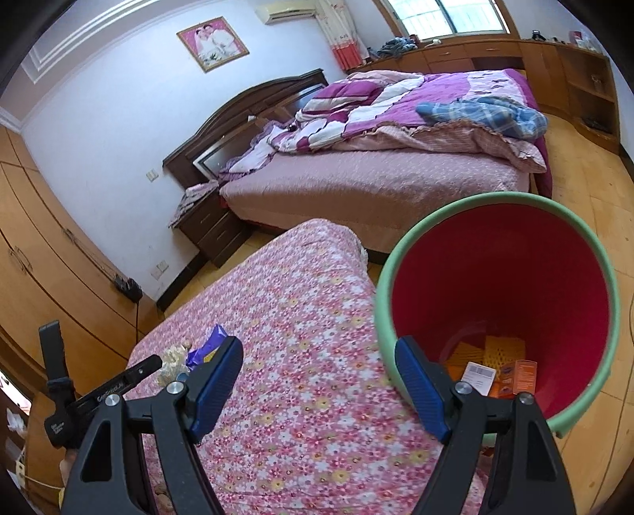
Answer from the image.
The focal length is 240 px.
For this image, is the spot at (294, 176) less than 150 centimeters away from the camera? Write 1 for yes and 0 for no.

1

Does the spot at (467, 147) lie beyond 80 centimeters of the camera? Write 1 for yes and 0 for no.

0

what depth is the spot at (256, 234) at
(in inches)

75.2 inches

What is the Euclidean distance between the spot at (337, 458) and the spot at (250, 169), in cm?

177.1 centimeters

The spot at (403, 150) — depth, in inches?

26.1 inches

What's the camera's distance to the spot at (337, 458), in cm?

15.1 centimeters

